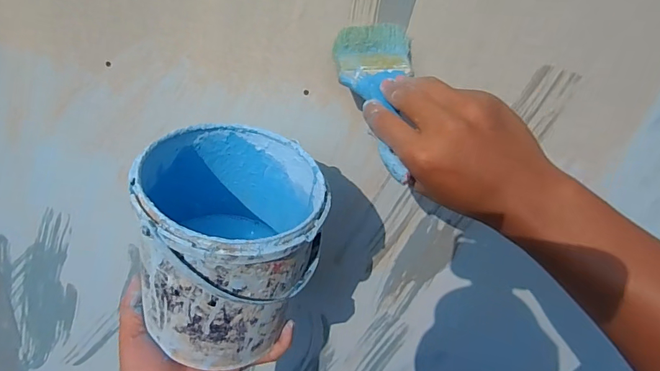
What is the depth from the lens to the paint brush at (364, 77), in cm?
35.8
